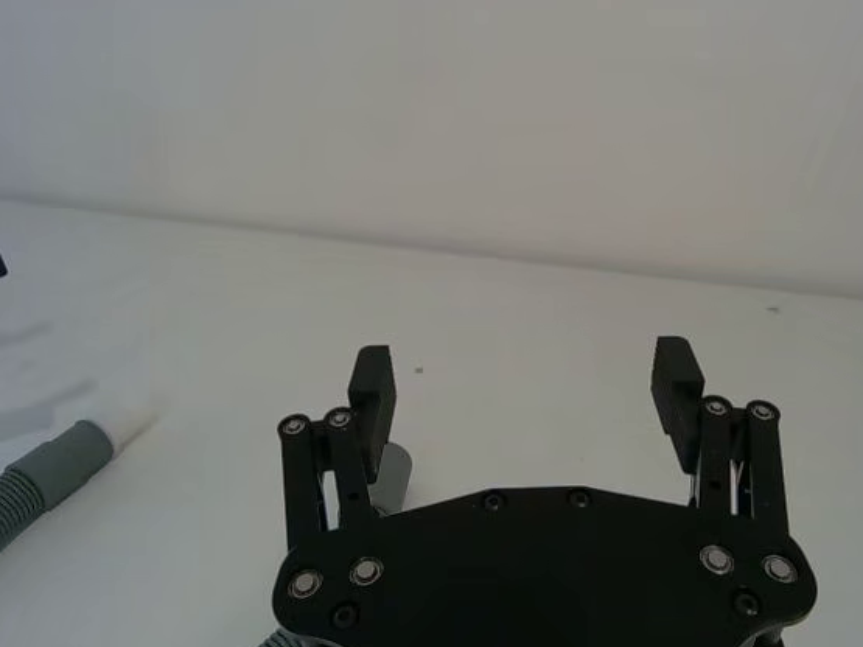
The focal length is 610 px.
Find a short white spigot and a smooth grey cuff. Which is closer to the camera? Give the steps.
Short white spigot: pixel (132, 425), depth ≈ 35.8 cm
Smooth grey cuff: pixel (70, 458), depth ≈ 30.9 cm
Depths: 30.9 < 35.8
Closer to the camera: smooth grey cuff
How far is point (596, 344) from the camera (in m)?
0.440
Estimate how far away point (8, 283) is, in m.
0.470
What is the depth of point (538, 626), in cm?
9.6
